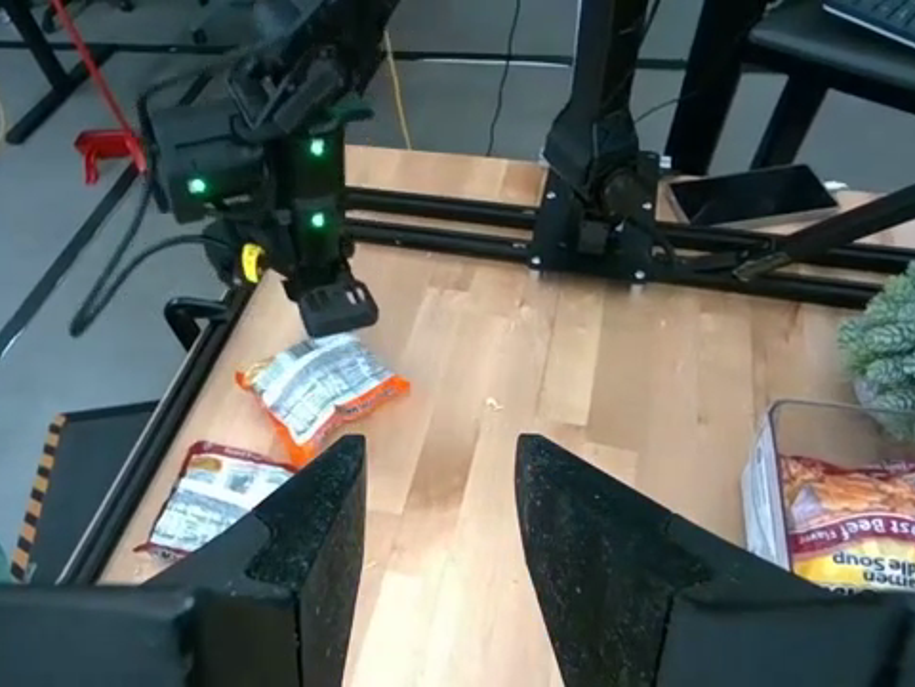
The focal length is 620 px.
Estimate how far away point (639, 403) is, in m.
0.573
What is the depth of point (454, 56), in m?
2.608
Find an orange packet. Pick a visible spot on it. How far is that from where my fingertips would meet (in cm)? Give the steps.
Where the fingertips would meet: pixel (438, 458), depth ≈ 11.0 cm
Orange packet: pixel (321, 390), depth ≈ 57.6 cm
Forward = object depth − fingertip depth = 57.6 − 11.0 = 46.6 cm
Right of the fingertips ≈ -6.6 cm
Down from the fingertips ≈ 1.8 cm
Total distance = √(forward² + right² + down²) = √(46.6² + (-6.6)² + 1.8²) = 47.1 cm
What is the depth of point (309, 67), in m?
0.373
